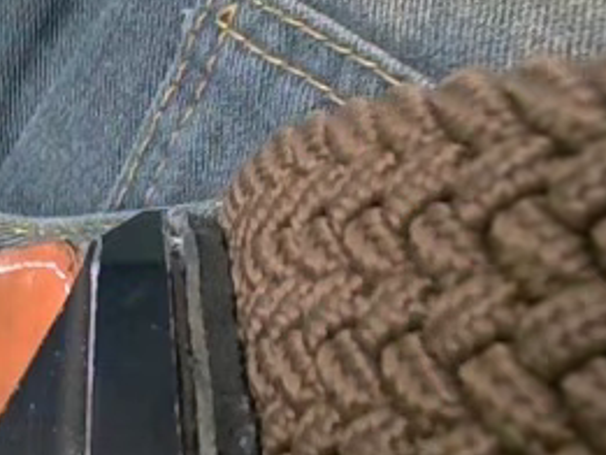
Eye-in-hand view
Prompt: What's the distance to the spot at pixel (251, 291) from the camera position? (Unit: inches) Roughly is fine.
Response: 3 inches

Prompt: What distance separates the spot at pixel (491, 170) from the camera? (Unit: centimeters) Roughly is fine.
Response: 6 centimeters

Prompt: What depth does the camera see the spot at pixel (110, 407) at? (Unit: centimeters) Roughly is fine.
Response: 6 centimeters

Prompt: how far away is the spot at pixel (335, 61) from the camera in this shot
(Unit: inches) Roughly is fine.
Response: 5 inches

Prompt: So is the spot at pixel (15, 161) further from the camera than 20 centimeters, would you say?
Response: No

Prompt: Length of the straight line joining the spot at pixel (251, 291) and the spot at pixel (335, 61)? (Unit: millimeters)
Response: 63 millimeters

